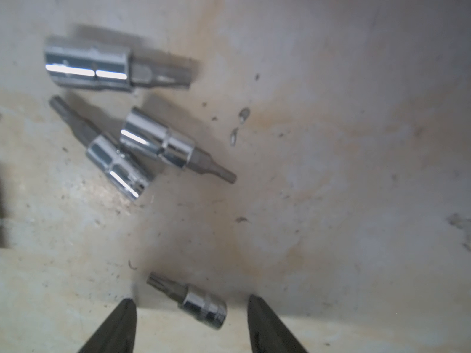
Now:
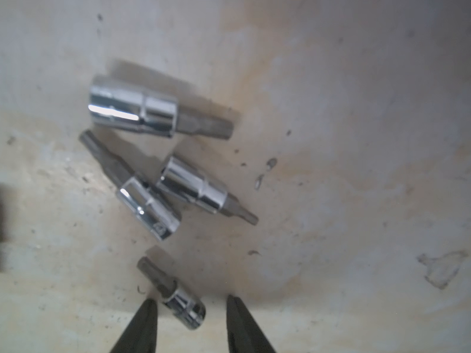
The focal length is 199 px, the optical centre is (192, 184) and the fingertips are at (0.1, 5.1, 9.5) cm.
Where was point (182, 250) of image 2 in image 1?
[166, 220]
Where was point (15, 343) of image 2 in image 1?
[28, 321]
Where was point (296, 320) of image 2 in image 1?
[304, 301]
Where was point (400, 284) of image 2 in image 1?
[430, 255]
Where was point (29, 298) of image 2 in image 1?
[33, 275]
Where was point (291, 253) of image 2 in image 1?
[285, 218]
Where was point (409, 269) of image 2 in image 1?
[439, 235]
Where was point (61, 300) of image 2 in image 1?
[61, 276]
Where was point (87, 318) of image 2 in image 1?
[87, 296]
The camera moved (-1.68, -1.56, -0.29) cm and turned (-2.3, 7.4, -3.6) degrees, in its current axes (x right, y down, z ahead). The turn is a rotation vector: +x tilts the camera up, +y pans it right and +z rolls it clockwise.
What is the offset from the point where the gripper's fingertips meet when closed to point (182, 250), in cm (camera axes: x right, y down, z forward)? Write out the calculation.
Same point in image 1: (166, 220)
Lens distortion: small
Corrected for the turn = (166, 220) rotated by (2.3, -7.4, 3.6) degrees = (137, 210)
Parallax in x = 137 - 182 = -45 px
Pixels from centre = 137 - 192 = -55 px
Depth = (focal length * move right - pixels from centre * move ahead) / parallax = (199 * (-1.68) - (-55) * (-0.29)) / (-45) = (-334.32 - 15.95) / (-45) = -350.27 / (-45) = 7.8 cm
Right of the camera ≈ -0.4 cm
Down from the camera ≈ 2.4 cm
Offset = (right, down, depth) - fingertips = (-0.4, 2.4, 7.8) - (0.1, 5.1, 9.5) = (-0.5, -2.7, -1.7) cm
Between the fingers? no
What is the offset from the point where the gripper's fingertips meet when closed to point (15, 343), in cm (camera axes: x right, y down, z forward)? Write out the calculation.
Same point in image 1: (28, 321)
Lens distortion: small
Corrected for the turn = (28, 321) rotated by (2.3, -7.4, 3.6) degrees = (-24, 314)
Parallax in x = -24 - 15 = -39 px
Pixels from centre = -24 - 192 = -216 px
Depth = (focal length * move right - pixels from centre * move ahead) / parallax = (199 * (-1.68) - (-216) * (-0.29)) / (-39) = (-334.32 - 62.64) / (-39) = -396.96 / (-39) = 10.2 cm
Right of the camera ≈ -9.2 cm
Down from the camera ≈ 7.6 cm
Offset = (right, down, depth) - fingertips = (-9.2, 7.6, 10.2) - (0.1, 5.1, 9.5) = (-9.3, 2.5, 0.7) cm
Between the fingers? no
